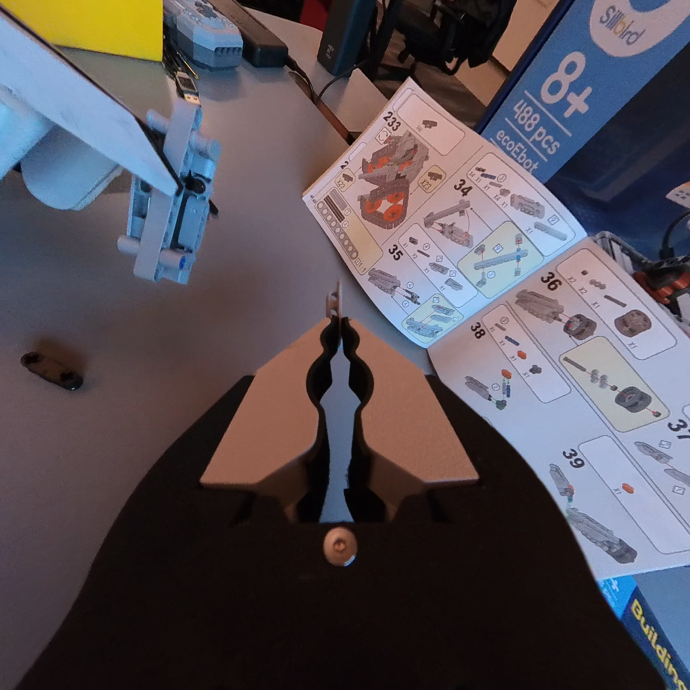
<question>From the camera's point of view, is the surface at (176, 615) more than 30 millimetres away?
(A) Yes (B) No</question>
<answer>(A)</answer>
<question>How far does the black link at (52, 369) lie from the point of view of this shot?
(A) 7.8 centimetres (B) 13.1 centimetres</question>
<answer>(B)</answer>
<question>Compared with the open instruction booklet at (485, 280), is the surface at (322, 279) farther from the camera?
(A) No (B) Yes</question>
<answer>(B)</answer>
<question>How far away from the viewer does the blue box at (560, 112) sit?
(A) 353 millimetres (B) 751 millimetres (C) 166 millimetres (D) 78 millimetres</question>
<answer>(C)</answer>
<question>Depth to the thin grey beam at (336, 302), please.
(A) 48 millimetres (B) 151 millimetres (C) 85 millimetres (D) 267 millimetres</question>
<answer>(B)</answer>
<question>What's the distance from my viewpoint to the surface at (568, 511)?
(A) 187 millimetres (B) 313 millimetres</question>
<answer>(A)</answer>
